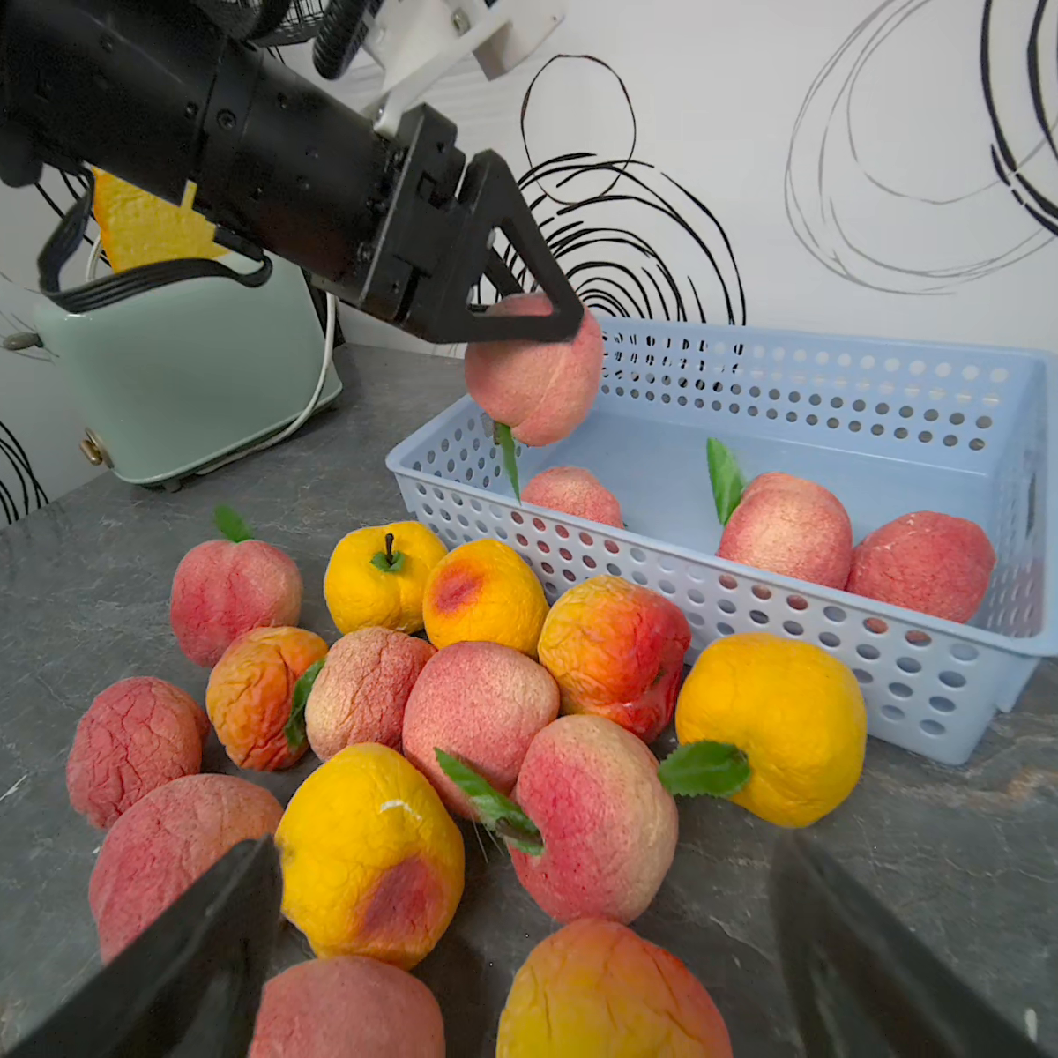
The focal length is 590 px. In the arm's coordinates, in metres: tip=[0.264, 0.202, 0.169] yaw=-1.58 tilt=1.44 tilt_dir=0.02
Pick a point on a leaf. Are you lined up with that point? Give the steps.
Leaf: at (503, 817)
Spot straight below the gripper: below the picture
Offset right in the picture ~ -0.028 m
Offset up in the picture ~ 0.073 m
Picture right, in the arm's axes = (cos(yaw), sin(yaw)) = (cos(-1.58), sin(-1.58)) = (-0.009, -1.000)
Picture up, in the arm's axes = (-sin(yaw), cos(yaw)) = (1.000, -0.009)
Move = offset right * picture right + offset up * picture up = -0.028 * (-0.009, -1.000) + 0.073 * (1.000, -0.009) = (0.073, 0.027) m
Target = tip + move = (0.264, 0.202) + (0.073, 0.027) = (0.337, 0.229) m
Distance to move = sqrt(0.073**2 + 0.027**2) = 0.078 m
Lined up (within 0.02 m)? 0.078 >= 0.02, so no
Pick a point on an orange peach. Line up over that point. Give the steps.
Orange peach: at (251, 685)
Spot straight below the gripper: below the picture
Offset right in the picture ~ -0.153 m
Offset up in the picture ~ 0.145 m
Picture right, in the arm's axes = (cos(yaw), sin(yaw)) = (cos(-1.58), sin(-1.58)) = (-0.009, -1.000)
Picture up, in the arm's axes = (-sin(yaw), cos(yaw)) = (1.000, -0.009)
Move = offset right * picture right + offset up * picture up = -0.153 * (-0.009, -1.000) + 0.145 * (1.000, -0.009) = (0.146, 0.152) m
Target = tip + move = (0.264, 0.202) + (0.146, 0.152) = (0.410, 0.354) m
Distance to move = sqrt(0.146**2 + 0.152**2) = 0.211 m
Lined up already (within 0.02 m)? 0.211 >= 0.02, so no
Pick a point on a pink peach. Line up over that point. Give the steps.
Pink peach: at (533, 383)
Spot straight below the gripper: below the picture
Offset right in the picture ~ 0.000 m
Offset up in the picture ~ 0.209 m
Picture right, in the arm's axes = (cos(yaw), sin(yaw)) = (cos(-1.58), sin(-1.58)) = (-0.009, -1.000)
Picture up, in the arm's axes = (-sin(yaw), cos(yaw)) = (1.000, -0.009)
Move = offset right * picture right + offset up * picture up = 0.000 * (-0.009, -1.000) + 0.209 * (1.000, -0.009) = (0.209, -0.002) m
Target = tip + move = (0.264, 0.202) + (0.209, -0.002) = (0.473, 0.200) m
Distance to move = sqrt(0.209**2 + (-0.002)**2) = 0.209 m
Lined up already (within 0.02 m)? 0.209 >= 0.02, so no
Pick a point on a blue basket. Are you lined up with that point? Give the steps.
Blue basket: at (915, 424)
Spot straight below the gripper: below the picture
Offset right in the picture ~ 0.250 m
Offset up in the picture ~ 0.331 m
Picture right, in the arm's axes = (cos(yaw), sin(yaw)) = (cos(-1.58), sin(-1.58)) = (-0.009, -1.000)
Picture up, in the arm's axes = (-sin(yaw), cos(yaw)) = (1.000, -0.009)
Move = offset right * picture right + offset up * picture up = 0.250 * (-0.009, -1.000) + 0.331 * (1.000, -0.009) = (0.329, -0.253) m
Target = tip + move = (0.264, 0.202) + (0.329, -0.253) = (0.593, -0.051) m
Distance to move = sqrt(0.329**2 + (-0.253)**2) = 0.415 m
Lined up (within 0.02 m)? 0.415 >= 0.02, so no
